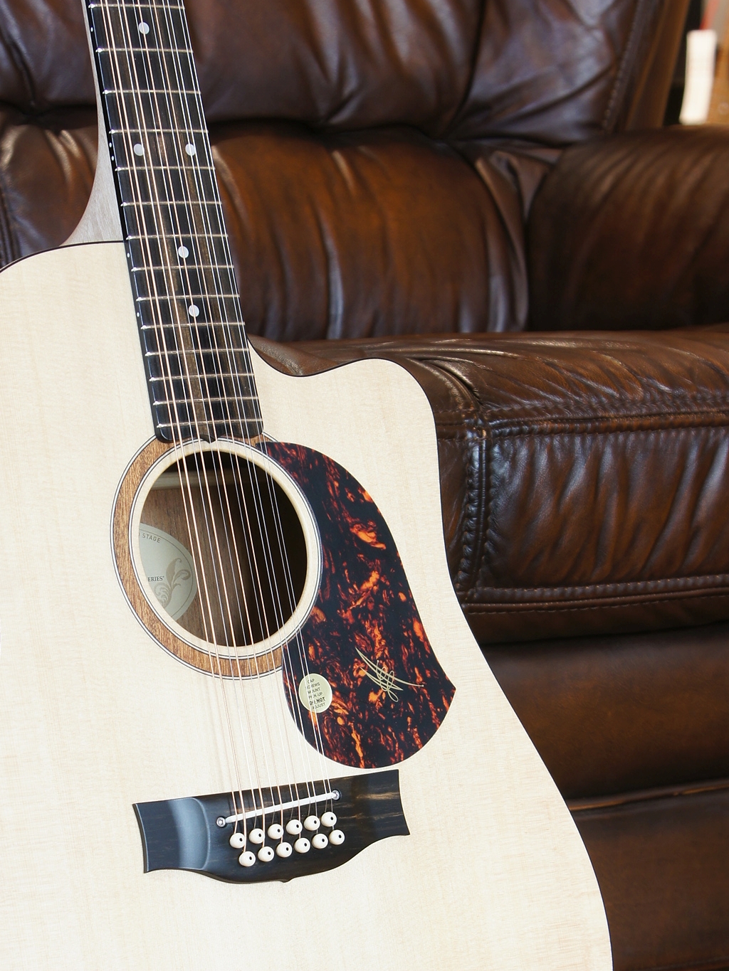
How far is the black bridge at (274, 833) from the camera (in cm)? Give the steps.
Edge pixels: (142, 849), (403, 814)
Physical size ~ 13.0 cm
Apparent size = sqrt((403 - 142)**2 + (849 - 814)**2) = 263 px
Focal length ~ 3400 px
Depth = focal length * physical size / apparent size = 3400 * 13.0 / 263 = 168.1 cm
